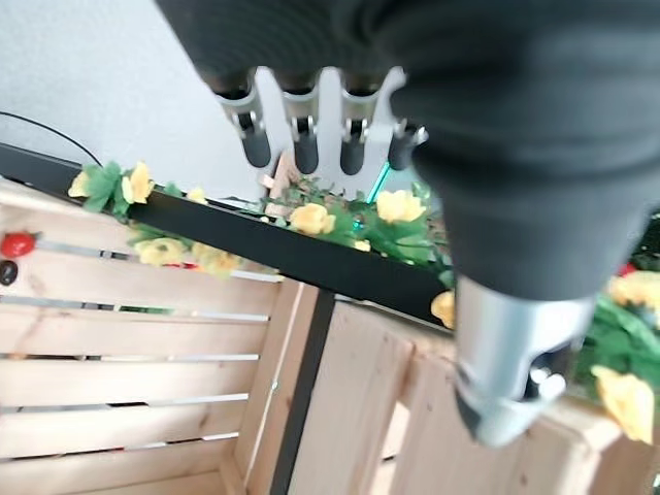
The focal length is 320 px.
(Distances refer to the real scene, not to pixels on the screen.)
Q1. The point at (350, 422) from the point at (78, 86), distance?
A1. The distance of the point at (350, 422) from the point at (78, 86) is about 39.1 in.

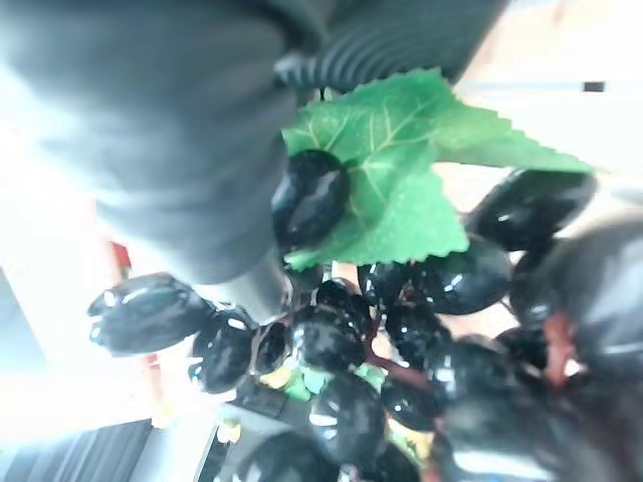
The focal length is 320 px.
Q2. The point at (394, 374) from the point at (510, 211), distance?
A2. The distance of the point at (394, 374) from the point at (510, 211) is about 2.3 in.

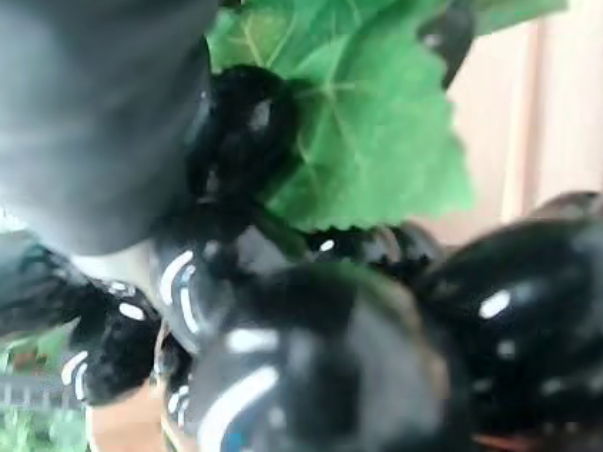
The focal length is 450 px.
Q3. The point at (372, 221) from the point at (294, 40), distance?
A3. The distance of the point at (372, 221) from the point at (294, 40) is about 1.6 in.

